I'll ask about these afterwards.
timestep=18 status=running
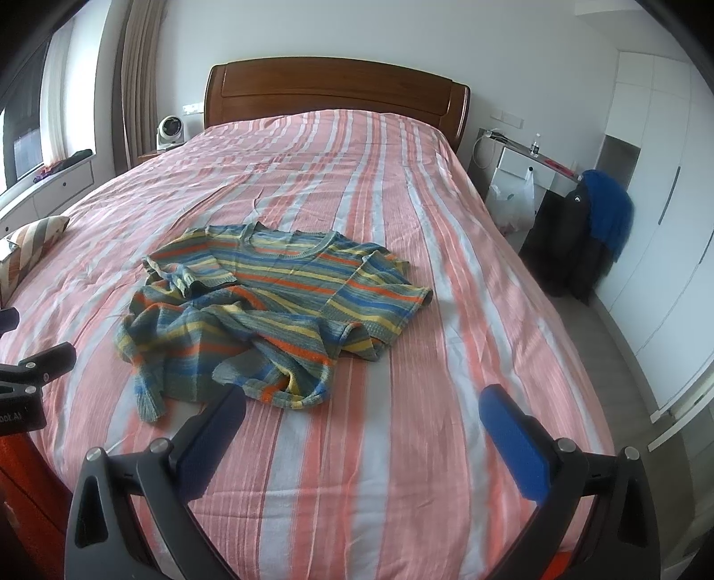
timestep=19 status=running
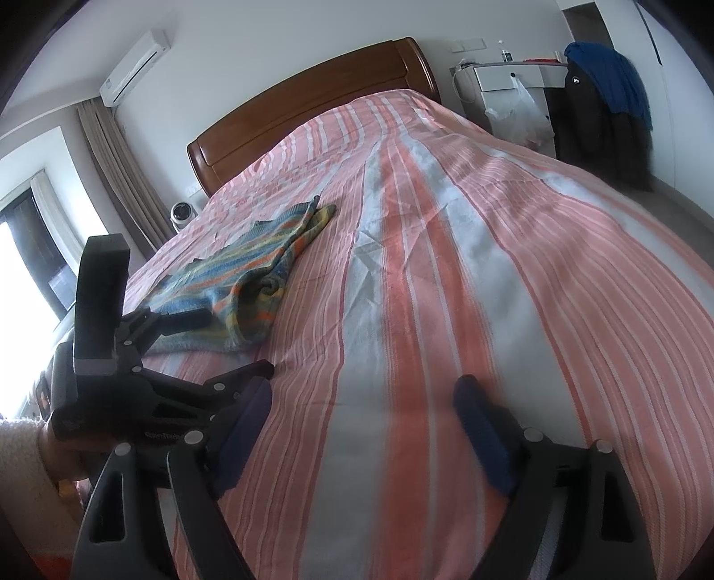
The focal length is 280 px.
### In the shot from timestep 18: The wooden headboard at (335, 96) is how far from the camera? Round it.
About 5 feet from the camera.

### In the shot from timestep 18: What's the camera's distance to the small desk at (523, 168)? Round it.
Its depth is about 4 feet.

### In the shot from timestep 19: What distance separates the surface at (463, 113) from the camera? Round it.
Roughly 5 feet from the viewpoint.

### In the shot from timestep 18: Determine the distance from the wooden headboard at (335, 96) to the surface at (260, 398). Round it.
Around 6 feet.

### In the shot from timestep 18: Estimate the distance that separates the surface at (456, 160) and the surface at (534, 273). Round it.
The distance is about 3 feet.

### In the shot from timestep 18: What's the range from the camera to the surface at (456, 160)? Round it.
Maybe 4 feet.

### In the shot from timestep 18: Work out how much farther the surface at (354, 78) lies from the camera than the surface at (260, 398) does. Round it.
It's 4 feet deeper.

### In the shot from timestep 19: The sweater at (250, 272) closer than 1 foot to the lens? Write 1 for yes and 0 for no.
1

